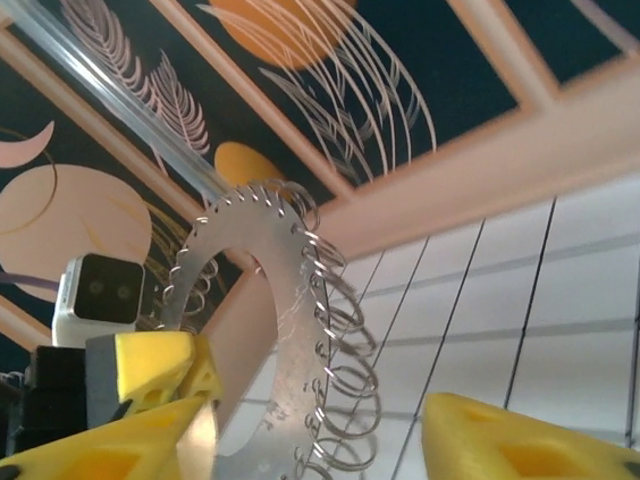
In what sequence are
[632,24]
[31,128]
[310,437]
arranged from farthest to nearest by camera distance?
1. [31,128]
2. [632,24]
3. [310,437]

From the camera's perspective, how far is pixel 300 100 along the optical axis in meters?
0.682

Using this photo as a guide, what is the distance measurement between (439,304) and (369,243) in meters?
0.293

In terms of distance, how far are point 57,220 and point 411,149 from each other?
60.2cm

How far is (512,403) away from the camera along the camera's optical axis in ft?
1.309

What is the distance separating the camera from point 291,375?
150 mm

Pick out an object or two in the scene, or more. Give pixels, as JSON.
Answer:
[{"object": "flat pale-grey keyring", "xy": [243, 318]}]

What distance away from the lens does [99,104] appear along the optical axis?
0.845 meters

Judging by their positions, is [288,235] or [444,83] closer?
[288,235]

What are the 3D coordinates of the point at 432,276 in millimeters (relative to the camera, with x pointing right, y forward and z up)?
(157, 628, -51)

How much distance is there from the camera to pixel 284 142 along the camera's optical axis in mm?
764

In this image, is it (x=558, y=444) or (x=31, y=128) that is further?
(x=31, y=128)

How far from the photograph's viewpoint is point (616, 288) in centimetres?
40.6

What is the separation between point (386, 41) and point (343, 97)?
108mm

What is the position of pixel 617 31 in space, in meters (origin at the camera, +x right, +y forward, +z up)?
(0.285, 0.438, 0.199)

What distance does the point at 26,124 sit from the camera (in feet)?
2.511

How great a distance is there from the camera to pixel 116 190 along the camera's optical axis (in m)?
0.828

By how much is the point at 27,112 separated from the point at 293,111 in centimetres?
47.5
